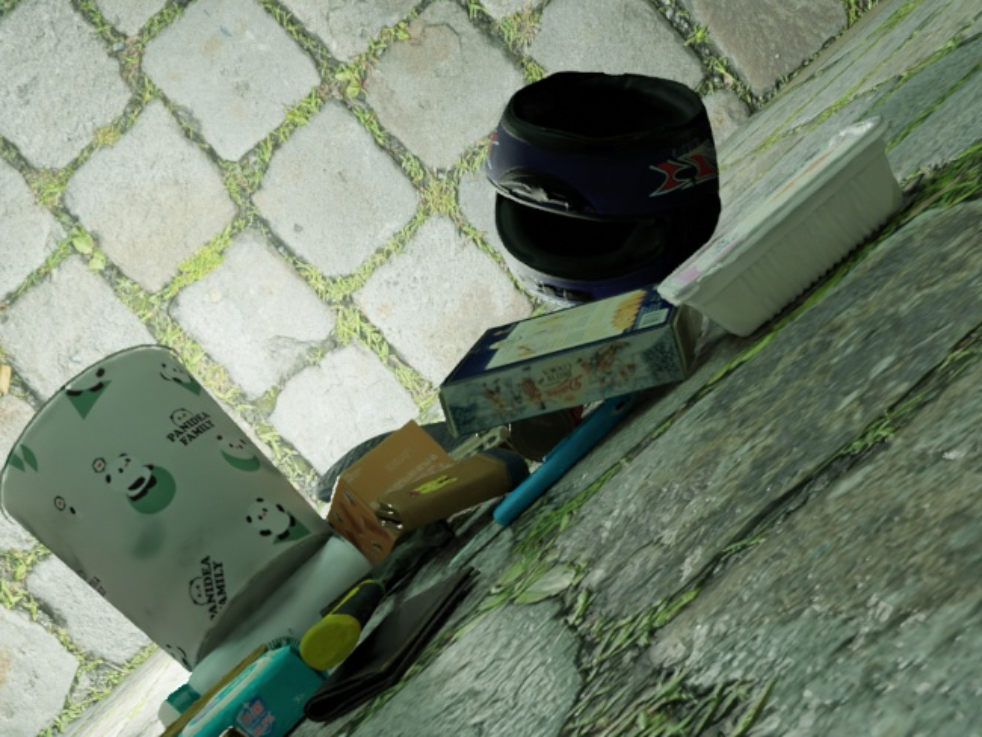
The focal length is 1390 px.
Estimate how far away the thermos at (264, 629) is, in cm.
120.2
